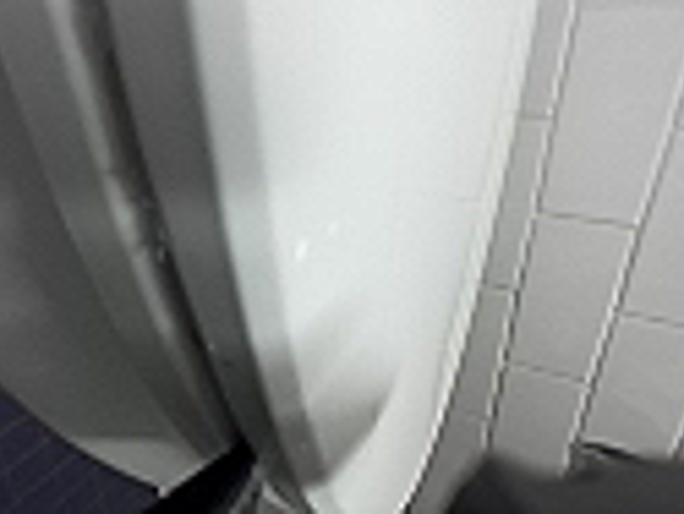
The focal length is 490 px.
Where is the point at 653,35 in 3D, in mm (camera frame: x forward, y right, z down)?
(343, 211, -150)

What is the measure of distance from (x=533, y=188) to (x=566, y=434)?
0.240 m

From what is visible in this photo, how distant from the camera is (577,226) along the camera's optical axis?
402 mm

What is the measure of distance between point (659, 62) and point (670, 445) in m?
0.319

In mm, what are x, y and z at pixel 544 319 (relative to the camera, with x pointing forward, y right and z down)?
(438, 178, 56)

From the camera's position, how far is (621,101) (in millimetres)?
362

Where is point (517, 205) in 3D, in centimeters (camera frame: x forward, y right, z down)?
(41.4, 14.5, -4.3)

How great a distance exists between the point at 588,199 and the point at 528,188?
0.148 feet

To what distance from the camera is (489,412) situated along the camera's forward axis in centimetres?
49.3

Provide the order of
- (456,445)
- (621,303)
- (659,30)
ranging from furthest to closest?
(456,445) → (621,303) → (659,30)

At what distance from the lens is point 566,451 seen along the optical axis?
0.475 meters

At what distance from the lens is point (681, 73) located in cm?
34.5

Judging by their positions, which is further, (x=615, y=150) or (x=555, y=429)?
(x=555, y=429)

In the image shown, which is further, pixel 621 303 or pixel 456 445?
pixel 456 445

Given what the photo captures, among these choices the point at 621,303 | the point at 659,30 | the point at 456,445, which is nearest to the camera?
the point at 659,30

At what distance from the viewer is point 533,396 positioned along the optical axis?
1.532ft

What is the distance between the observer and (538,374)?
1.500 feet

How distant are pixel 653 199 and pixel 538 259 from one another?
9.2 centimetres

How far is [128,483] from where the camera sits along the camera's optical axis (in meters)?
0.717

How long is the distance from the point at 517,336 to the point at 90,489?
23.70 inches

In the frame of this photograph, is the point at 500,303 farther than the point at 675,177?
Yes

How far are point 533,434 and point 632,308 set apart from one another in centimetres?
15.8

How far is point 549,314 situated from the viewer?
435mm
